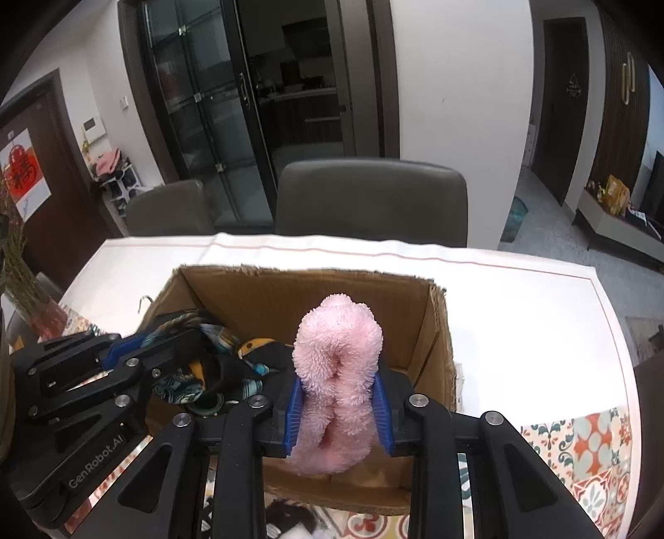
Q: Which is closest to the camera between the point at (x=516, y=238) and the point at (x=311, y=82)?
(A) the point at (x=516, y=238) (B) the point at (x=311, y=82)
A: (A)
Q: If I'm looking through this camera, how far away is the point at (x=286, y=102)?
(A) 915.6 cm (B) 251.8 cm (C) 480.1 cm (D) 1746.0 cm
A: (B)
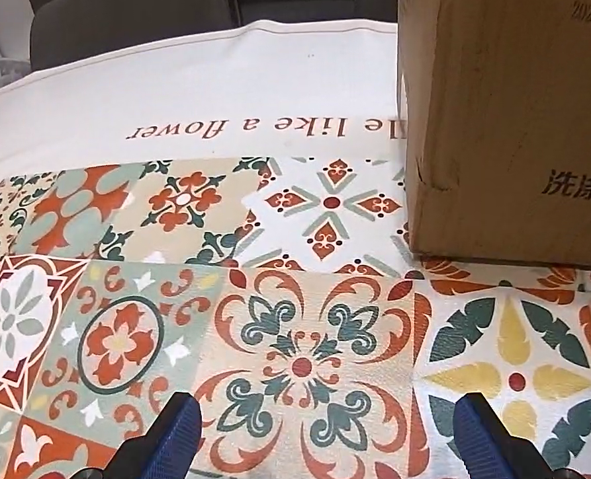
Q: Which is closest to the camera between the point at (x=321, y=273) and the point at (x=329, y=18)?
(A) the point at (x=329, y=18) (B) the point at (x=321, y=273)
A: (B)
Q: If I'm looking through this camera, how far away is the point at (x=85, y=454)?
(A) 14.4 cm (B) 141.6 cm (C) 30.8 cm (D) 66.1 cm
A: (A)
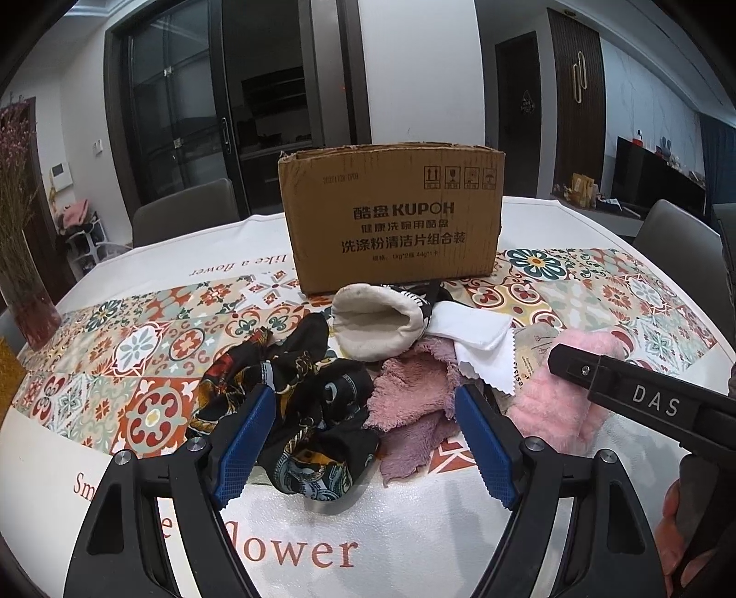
Q: Which is closest to the camera between the point at (x=269, y=129) and the point at (x=244, y=379)?
(A) the point at (x=244, y=379) (B) the point at (x=269, y=129)
A: (A)
Q: If I'm looking through this camera, how far away is the point at (x=419, y=358)?
(A) 19.4 cm (B) 39.1 cm
A: (A)
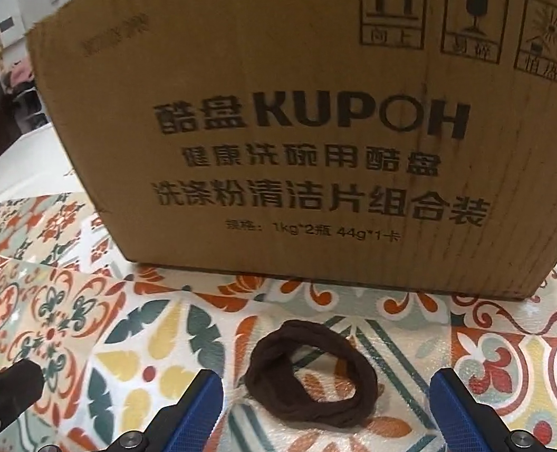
Q: Which is closest to the camera between the point at (x=363, y=265) and the point at (x=77, y=231)?
(A) the point at (x=77, y=231) (B) the point at (x=363, y=265)
A: (B)
Q: If I'm looking through this camera, how far away is the point at (x=390, y=156)?
(A) 9.8 cm (B) 5.2 cm
A: (A)
